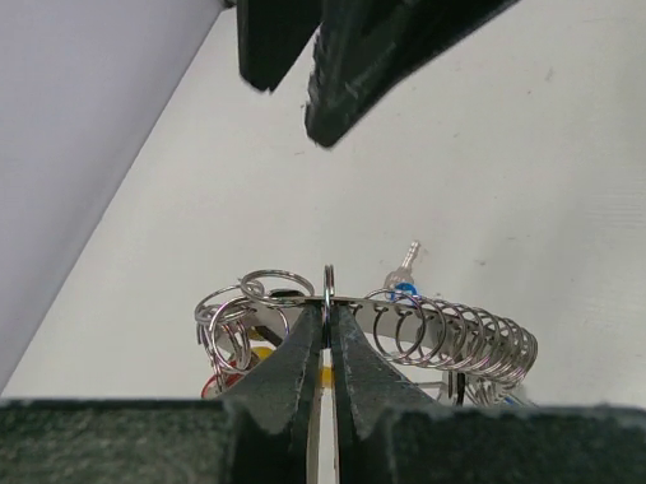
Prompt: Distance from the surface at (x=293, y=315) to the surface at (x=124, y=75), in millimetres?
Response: Roughly 679 millimetres in a straight line.

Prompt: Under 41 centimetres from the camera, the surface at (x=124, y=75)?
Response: Nope

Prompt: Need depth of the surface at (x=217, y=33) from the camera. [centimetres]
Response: It's about 78.7 centimetres away.

